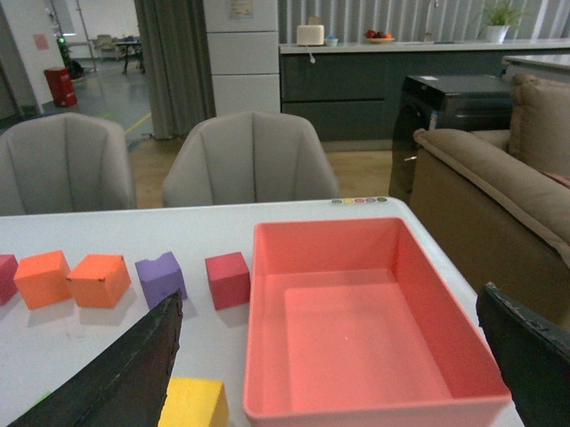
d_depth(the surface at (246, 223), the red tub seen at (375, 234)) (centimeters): 19
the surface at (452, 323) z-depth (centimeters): 42
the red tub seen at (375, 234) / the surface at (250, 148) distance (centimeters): 53
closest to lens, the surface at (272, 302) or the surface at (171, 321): surface at (171, 321)
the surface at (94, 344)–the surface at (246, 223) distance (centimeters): 38
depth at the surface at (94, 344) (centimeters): 50
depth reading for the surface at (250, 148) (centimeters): 101
